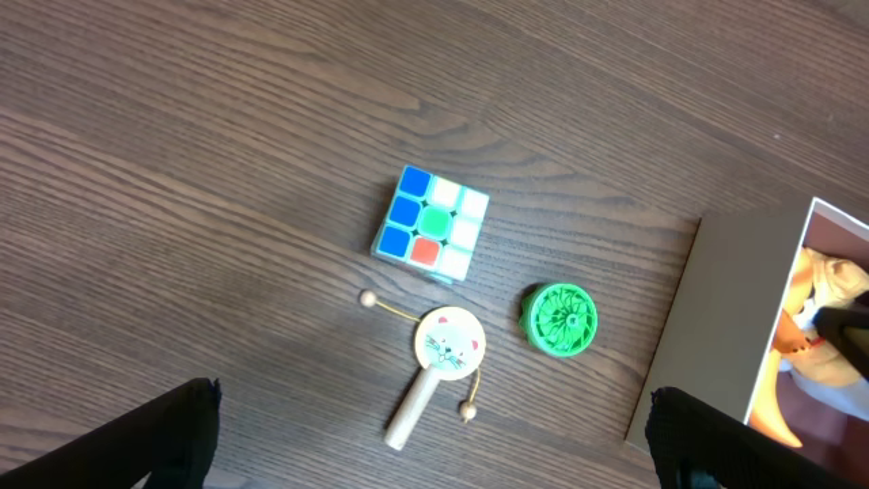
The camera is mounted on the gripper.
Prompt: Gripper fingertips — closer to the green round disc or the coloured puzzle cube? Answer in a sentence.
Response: Between the green round disc and the coloured puzzle cube, my fingertips are closest to the coloured puzzle cube.

